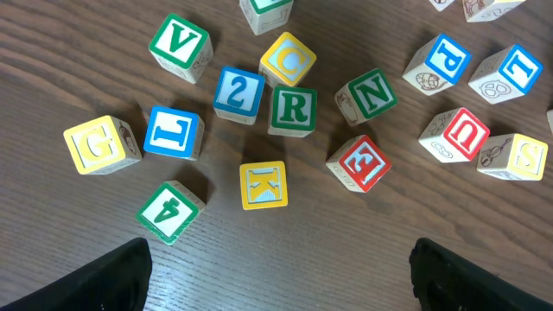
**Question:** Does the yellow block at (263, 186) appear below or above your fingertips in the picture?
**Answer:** above

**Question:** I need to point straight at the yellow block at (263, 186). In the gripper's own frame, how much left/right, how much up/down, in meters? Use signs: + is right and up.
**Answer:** (-0.009, -0.027)

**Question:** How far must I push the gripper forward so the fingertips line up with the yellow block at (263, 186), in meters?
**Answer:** 0.087

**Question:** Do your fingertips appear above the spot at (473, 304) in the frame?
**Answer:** yes

